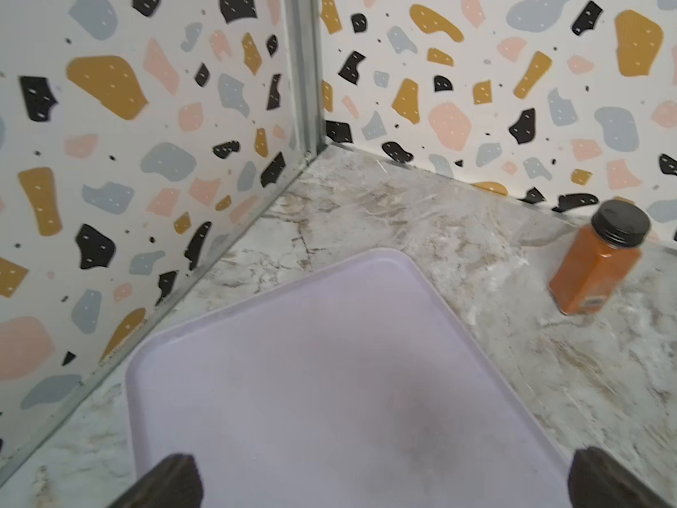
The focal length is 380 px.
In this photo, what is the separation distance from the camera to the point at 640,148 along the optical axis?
1.230ft

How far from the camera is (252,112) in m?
0.456

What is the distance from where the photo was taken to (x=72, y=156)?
1.021ft

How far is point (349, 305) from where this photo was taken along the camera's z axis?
1.196ft

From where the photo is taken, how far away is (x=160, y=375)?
0.336 metres

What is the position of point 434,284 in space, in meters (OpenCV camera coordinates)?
(0.098, 0.029, 0.376)

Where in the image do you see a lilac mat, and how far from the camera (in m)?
(336, 399), 0.308 m

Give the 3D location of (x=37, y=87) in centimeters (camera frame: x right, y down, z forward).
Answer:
(-19.3, -10.2, 27.6)

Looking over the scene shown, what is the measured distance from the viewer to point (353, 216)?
17.69 inches

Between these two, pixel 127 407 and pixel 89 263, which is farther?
pixel 89 263

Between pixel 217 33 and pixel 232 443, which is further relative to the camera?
pixel 217 33

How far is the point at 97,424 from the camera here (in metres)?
0.311

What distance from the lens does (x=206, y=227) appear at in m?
0.444

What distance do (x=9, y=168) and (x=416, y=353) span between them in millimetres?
314

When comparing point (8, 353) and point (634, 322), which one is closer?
point (8, 353)

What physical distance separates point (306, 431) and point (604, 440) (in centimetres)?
22.5

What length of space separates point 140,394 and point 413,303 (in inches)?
9.28

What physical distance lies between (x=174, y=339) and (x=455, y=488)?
0.256 metres
